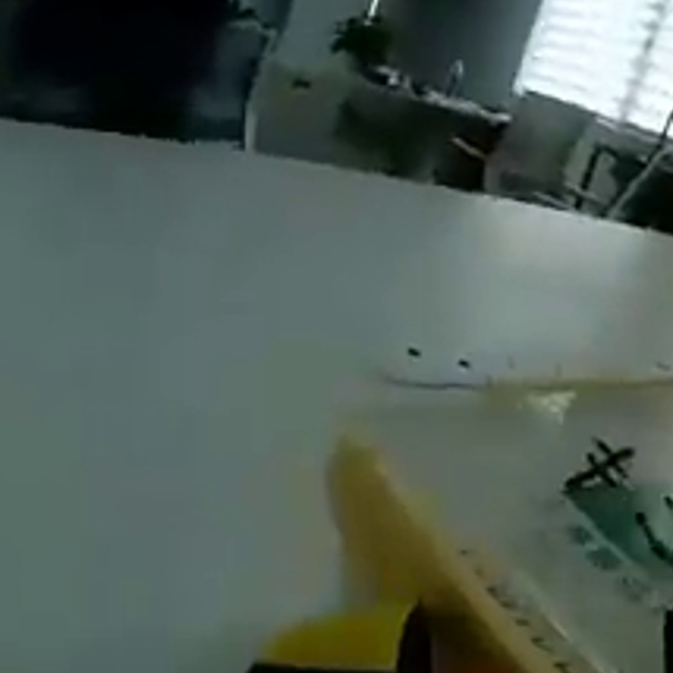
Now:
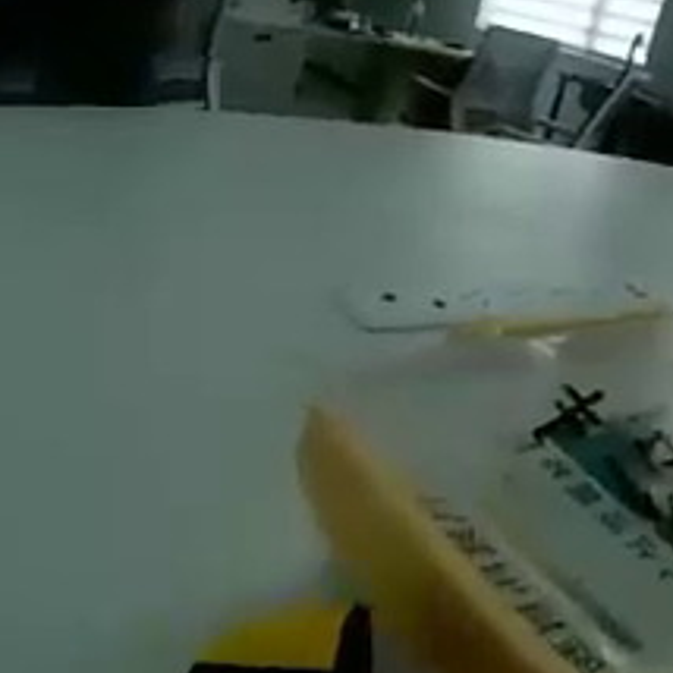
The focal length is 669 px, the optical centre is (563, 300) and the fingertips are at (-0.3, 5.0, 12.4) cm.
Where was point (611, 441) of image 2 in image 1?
[640, 499]
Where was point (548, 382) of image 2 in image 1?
[579, 435]
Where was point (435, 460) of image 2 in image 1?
[463, 504]
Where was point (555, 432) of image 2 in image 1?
[585, 484]
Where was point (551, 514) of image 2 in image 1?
[577, 565]
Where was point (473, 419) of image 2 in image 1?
[503, 467]
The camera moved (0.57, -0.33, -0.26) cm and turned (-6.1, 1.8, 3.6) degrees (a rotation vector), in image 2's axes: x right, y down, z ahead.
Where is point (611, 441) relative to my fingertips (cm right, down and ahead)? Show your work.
Same point in image 1: (640, 499)
Lens distortion: too large to triangulate
Depth by eye ≈ 18.5 cm
Right of the camera = (x - centre x) * depth / focal length = (611 - 563) * 18.5 / 669 = 1.3 cm
Down from the camera = (y - centre y) * depth / focal length = (441 - 300) * 18.5 / 669 = 3.9 cm
From the fingertips = (right, down, depth) - fingertips = (1.3, 3.9, 18.5) - (-0.3, 5.0, 12.4) = (1.6, -1.1, 6.1) cm
Between the fingers? no
